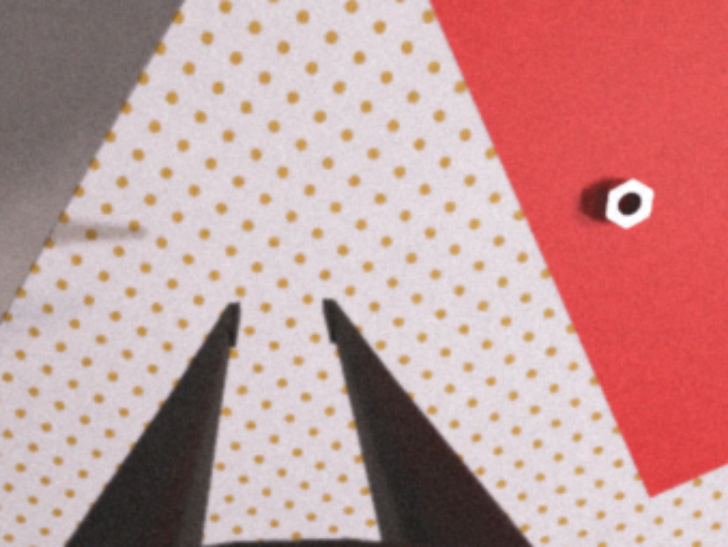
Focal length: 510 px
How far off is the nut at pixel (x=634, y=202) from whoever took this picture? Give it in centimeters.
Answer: 27.4 cm.
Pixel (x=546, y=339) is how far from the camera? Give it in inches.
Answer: 11.5 in.
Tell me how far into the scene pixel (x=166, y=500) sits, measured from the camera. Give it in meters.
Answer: 0.068 m.
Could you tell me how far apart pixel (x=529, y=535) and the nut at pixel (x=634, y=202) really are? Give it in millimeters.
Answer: 197 mm.
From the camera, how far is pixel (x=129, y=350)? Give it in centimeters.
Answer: 25.0 cm.
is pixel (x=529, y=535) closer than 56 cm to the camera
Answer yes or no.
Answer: Yes.
